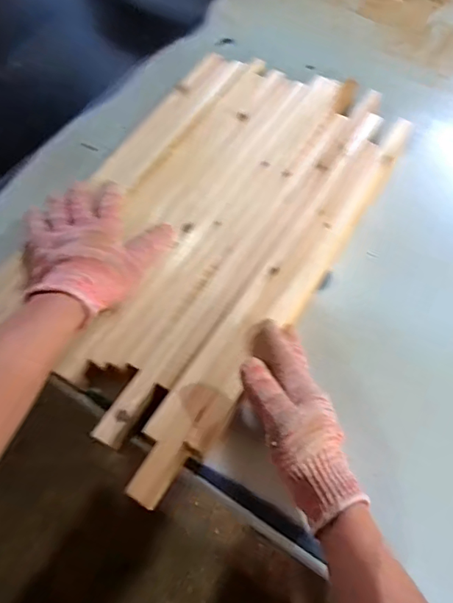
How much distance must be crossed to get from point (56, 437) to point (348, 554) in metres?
1.12

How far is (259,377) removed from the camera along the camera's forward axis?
423 millimetres

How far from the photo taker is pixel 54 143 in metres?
0.70

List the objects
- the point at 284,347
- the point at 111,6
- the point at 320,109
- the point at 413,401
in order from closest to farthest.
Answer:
the point at 284,347, the point at 413,401, the point at 320,109, the point at 111,6

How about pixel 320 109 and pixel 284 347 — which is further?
pixel 320 109

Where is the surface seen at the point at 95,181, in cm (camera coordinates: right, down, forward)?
(-15.6, -14.6, 60.8)

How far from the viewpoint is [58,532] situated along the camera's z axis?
1302 mm

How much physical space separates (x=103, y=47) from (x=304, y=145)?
646 mm

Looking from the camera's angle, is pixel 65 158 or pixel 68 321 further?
pixel 65 158

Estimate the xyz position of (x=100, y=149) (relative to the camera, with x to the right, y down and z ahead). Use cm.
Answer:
(-17.4, -21.2, 69.7)

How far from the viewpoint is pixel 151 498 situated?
45.9cm

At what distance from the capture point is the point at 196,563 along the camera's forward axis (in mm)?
1273

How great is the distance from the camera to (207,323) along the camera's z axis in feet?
1.68

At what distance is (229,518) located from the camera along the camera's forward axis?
134.8 centimetres

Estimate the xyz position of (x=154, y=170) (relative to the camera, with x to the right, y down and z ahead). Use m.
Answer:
(-0.089, -0.164, 0.623)

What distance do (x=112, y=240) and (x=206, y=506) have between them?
3.405ft

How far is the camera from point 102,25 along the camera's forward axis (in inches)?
41.10

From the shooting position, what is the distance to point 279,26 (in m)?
0.82

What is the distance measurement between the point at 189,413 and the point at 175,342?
0.08m

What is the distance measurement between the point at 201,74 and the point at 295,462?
1.815ft

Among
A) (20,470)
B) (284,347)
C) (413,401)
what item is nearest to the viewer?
(284,347)

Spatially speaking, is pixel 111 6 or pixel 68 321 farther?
pixel 111 6

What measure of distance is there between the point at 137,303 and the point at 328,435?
9.53 inches
